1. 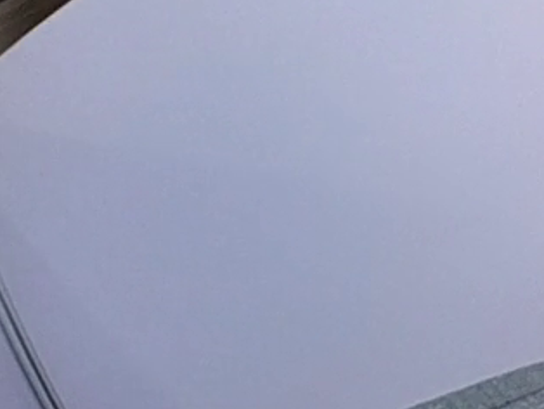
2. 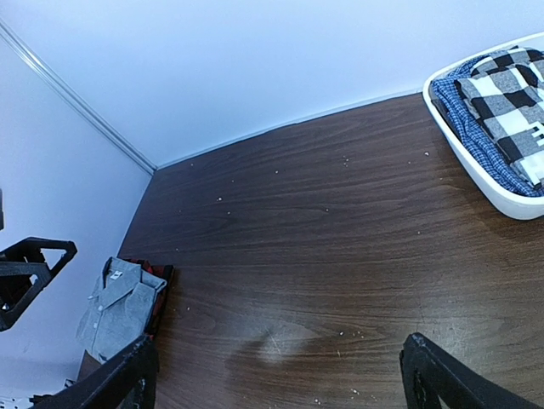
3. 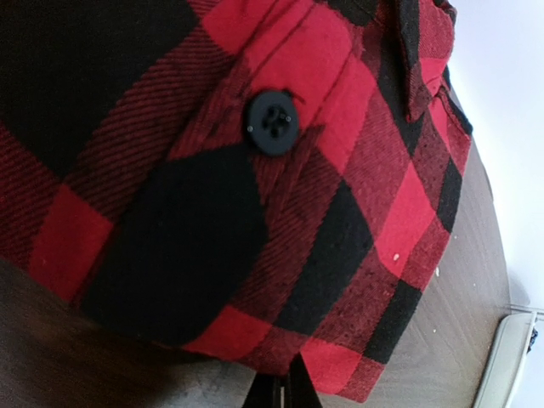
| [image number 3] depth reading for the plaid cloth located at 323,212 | 6.4cm |
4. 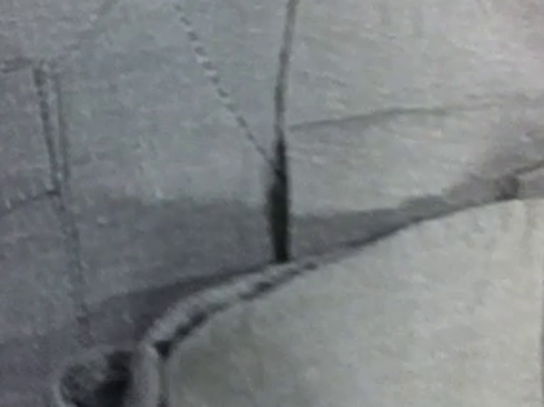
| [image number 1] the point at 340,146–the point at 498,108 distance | 16.2cm |
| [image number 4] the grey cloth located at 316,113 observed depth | 13.2cm |
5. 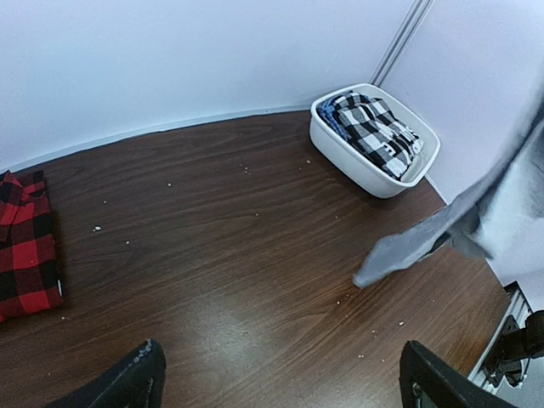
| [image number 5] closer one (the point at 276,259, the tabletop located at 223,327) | the tabletop located at 223,327 |
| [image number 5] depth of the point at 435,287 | 49.0cm |
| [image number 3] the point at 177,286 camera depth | 4.8cm |
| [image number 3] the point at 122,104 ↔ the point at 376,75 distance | 7.3cm |
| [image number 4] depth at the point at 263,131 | 12.6cm |
